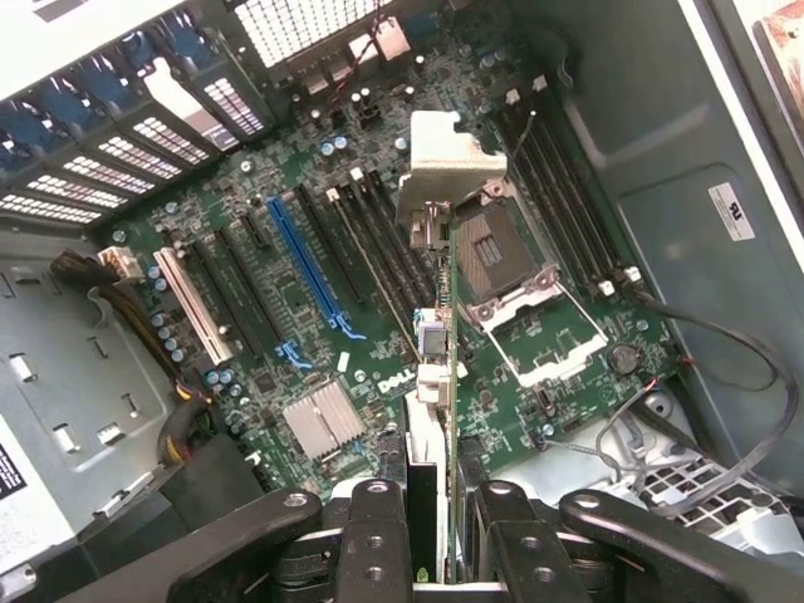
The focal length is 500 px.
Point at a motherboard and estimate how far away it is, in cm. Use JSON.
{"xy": [283, 244], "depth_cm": 34.2}
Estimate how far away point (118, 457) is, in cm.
25.5
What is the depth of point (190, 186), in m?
0.339
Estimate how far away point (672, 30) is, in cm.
21.8
